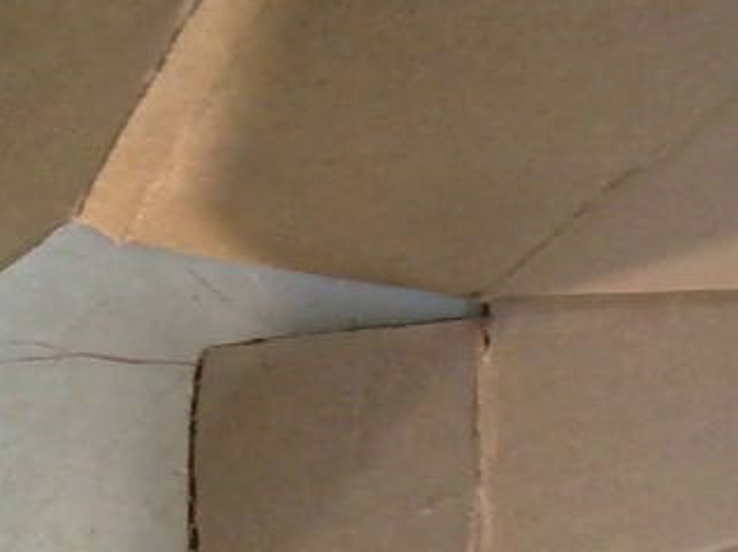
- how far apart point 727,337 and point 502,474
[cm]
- Looks like 5.7cm.
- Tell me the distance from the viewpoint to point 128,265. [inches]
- The camera is 4.1in from point 128,265.
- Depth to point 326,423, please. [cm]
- 12.5cm or so.
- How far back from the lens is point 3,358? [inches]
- Approximately 3.8in.
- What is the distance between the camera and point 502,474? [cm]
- The camera is 14.7cm from point 502,474.
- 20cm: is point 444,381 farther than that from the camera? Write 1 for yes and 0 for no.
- 0
